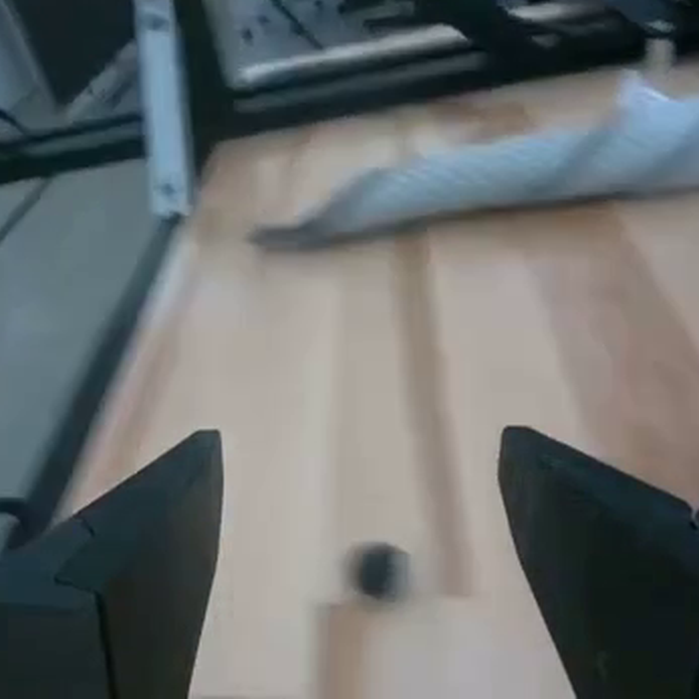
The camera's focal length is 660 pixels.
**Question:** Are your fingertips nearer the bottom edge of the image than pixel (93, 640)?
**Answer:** No

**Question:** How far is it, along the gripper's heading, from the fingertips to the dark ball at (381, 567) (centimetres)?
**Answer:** 5.3

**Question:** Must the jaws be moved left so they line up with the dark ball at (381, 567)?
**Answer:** No

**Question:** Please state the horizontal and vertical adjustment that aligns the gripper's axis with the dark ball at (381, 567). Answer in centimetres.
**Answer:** right by 1.2, then down by 6.8

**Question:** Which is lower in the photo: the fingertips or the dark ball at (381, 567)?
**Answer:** The dark ball at (381, 567)

